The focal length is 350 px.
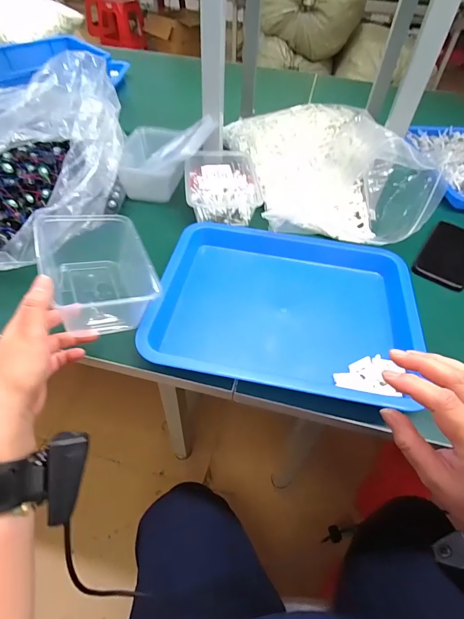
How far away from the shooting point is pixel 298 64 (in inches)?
71.76

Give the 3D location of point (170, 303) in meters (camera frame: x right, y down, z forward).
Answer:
(-0.082, -0.007, 0.459)

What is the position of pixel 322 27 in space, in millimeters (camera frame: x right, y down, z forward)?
(430, -1339, 1649)

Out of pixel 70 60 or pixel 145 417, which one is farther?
pixel 145 417

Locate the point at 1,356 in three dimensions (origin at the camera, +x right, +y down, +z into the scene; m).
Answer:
(-0.193, 0.039, 0.291)

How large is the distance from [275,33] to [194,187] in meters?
1.739

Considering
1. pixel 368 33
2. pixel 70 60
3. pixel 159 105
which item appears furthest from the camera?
pixel 368 33

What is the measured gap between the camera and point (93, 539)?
2.985 ft

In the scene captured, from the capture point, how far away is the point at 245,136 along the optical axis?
0.679 m

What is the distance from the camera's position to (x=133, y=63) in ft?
4.658

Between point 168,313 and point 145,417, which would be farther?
point 145,417

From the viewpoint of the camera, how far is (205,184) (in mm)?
564

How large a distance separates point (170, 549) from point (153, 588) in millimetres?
47

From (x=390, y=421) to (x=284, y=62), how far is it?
6.787 ft

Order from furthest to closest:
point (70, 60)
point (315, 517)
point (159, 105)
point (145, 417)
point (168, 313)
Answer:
1. point (159, 105)
2. point (145, 417)
3. point (315, 517)
4. point (70, 60)
5. point (168, 313)

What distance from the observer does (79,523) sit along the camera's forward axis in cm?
92.7

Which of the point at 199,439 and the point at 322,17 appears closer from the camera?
the point at 199,439

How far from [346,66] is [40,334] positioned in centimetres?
220.8

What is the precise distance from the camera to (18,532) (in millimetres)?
273

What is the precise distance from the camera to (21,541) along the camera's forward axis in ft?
0.901

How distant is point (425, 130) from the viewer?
0.836 m

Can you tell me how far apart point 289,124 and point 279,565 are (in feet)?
3.590

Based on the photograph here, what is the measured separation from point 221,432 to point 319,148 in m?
0.824
